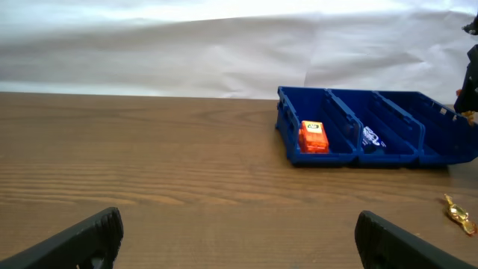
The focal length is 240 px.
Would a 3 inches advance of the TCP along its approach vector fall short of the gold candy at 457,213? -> Yep.
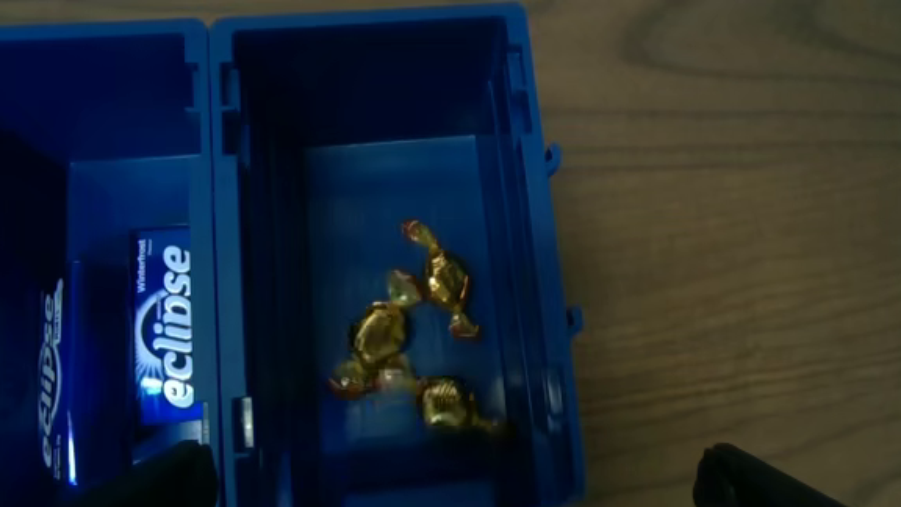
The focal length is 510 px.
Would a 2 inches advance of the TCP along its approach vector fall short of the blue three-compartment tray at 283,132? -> Yep.
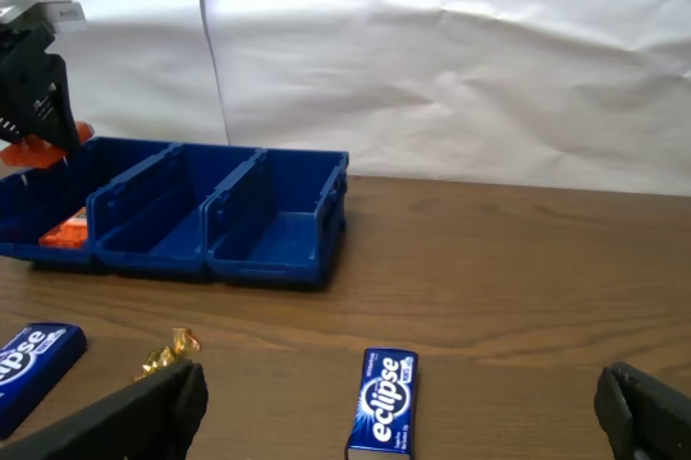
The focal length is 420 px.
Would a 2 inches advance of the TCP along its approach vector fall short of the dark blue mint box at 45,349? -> Yep.
